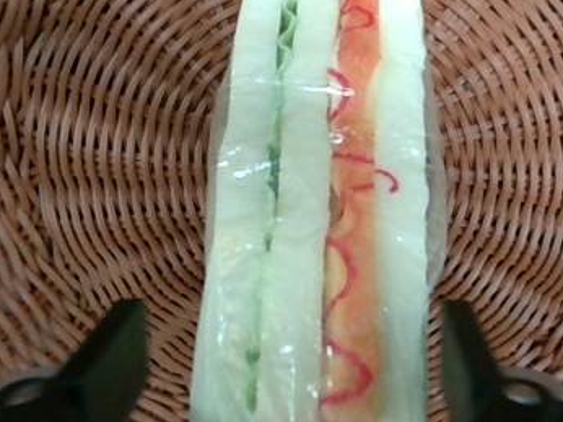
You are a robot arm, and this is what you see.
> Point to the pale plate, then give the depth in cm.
not in frame
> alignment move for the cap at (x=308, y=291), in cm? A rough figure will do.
not in view
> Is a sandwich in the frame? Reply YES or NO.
YES
